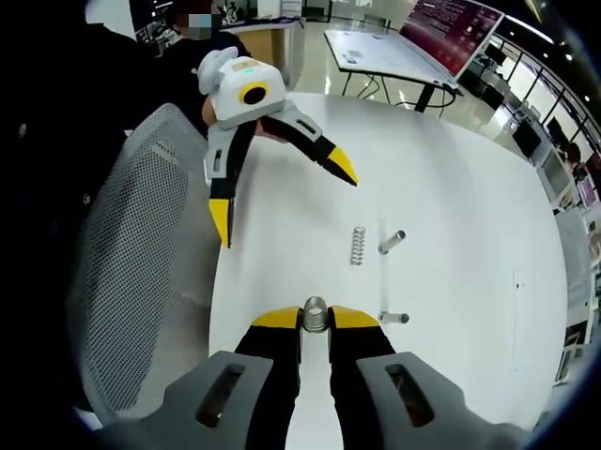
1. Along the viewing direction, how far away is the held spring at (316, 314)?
11.3cm
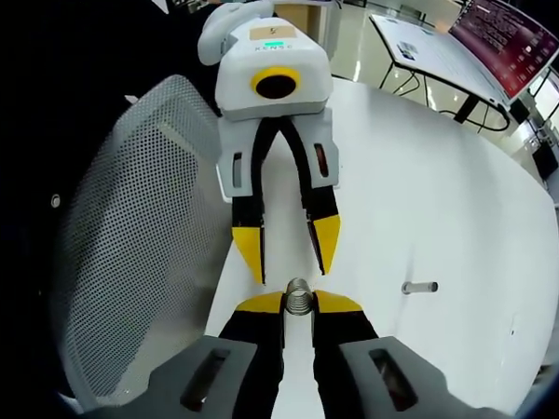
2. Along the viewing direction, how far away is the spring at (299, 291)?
11.6cm
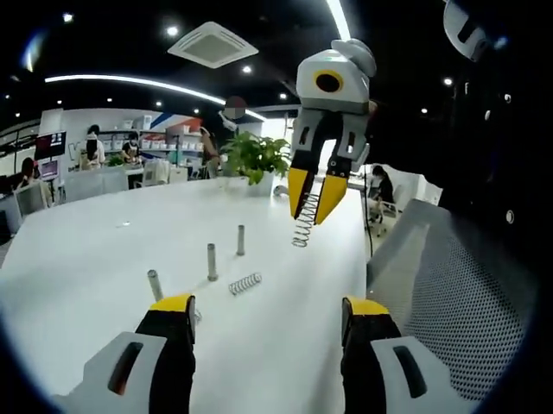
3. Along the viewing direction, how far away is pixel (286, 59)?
247.8cm
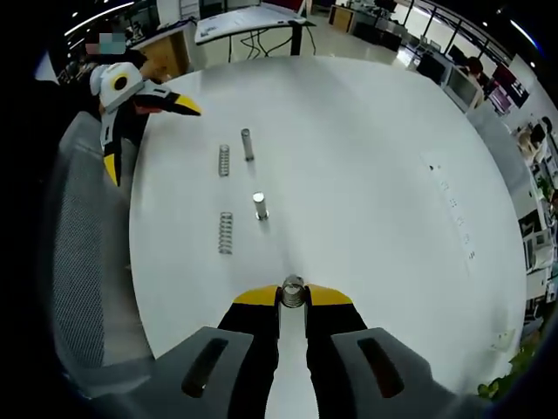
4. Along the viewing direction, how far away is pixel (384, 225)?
24.1cm
